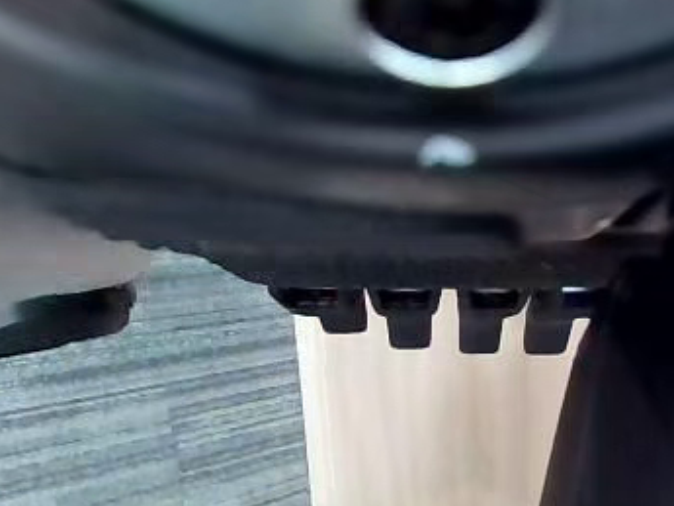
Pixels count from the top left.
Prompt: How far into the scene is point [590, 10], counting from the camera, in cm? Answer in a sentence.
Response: I'd estimate 4.6 cm.

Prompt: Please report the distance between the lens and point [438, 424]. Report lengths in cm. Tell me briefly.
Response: Around 56.9 cm.

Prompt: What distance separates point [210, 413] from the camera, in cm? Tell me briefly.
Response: Somewhere near 55.9 cm.

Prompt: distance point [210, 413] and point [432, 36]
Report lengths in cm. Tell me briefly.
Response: 54.9 cm or so.

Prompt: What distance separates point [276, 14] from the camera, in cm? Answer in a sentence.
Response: It's roughly 5.0 cm from the lens.

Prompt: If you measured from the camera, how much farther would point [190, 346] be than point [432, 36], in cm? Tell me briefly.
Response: Just about 50.2 cm.

